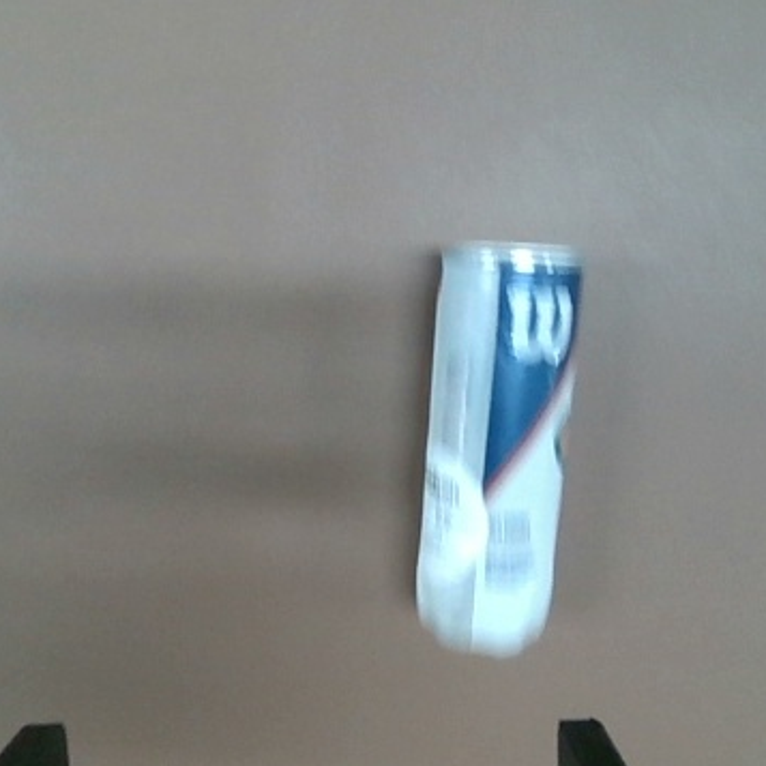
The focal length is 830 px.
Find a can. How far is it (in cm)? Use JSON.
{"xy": [509, 295], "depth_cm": 39.3}
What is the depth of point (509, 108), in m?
0.443
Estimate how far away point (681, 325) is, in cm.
46.0
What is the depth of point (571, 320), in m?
0.404
